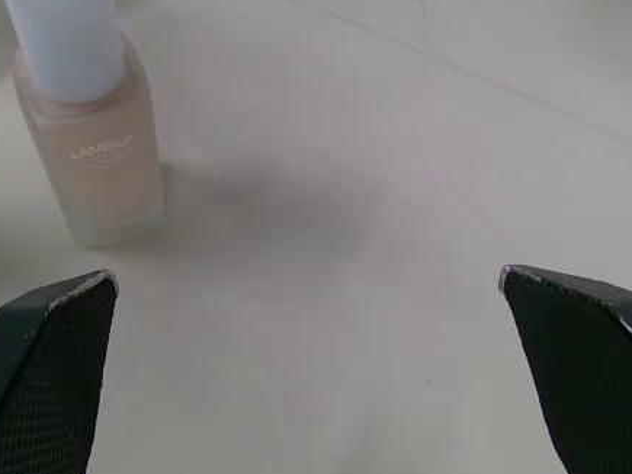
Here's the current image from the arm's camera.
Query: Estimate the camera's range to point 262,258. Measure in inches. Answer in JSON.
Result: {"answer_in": 7.7}
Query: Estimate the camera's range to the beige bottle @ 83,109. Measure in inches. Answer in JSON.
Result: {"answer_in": 5.7}
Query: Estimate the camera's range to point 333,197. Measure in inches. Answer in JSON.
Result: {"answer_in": 8.4}
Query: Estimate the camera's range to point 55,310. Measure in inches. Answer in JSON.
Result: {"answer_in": 2.8}
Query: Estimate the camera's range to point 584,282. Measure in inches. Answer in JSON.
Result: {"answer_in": 3.5}
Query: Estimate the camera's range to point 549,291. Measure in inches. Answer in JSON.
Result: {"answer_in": 3.5}
